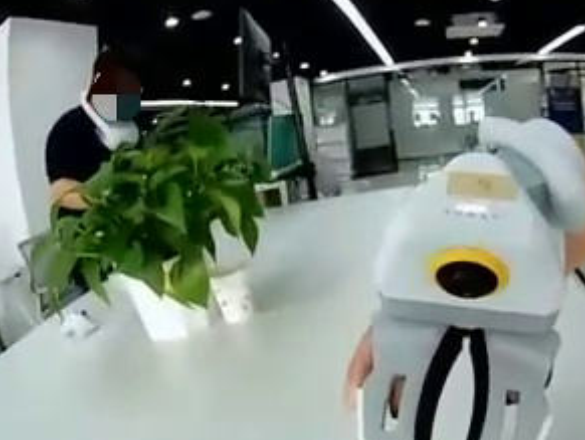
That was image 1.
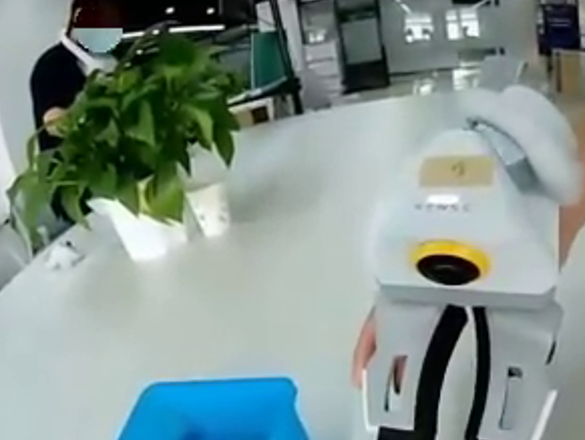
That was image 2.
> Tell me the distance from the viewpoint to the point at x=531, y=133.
about 13.2 centimetres
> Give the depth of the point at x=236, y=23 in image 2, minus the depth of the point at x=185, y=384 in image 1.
115.3 centimetres
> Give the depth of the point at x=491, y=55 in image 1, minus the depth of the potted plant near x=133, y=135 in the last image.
436.1 centimetres
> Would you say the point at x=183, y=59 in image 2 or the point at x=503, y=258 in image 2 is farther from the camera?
the point at x=183, y=59 in image 2
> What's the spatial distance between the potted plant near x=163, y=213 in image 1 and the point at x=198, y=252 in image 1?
about 8.7 centimetres
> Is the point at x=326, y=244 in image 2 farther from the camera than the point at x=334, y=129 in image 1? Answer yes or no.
no
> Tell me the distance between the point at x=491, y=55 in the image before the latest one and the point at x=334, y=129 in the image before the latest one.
about 229.7 centimetres
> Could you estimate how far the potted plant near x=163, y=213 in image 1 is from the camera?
about 51.0 centimetres
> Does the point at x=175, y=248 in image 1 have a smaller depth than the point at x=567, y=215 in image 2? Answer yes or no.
no
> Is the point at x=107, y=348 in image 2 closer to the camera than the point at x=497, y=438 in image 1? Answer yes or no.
no
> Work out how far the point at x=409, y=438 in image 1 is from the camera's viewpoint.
about 14.8 centimetres
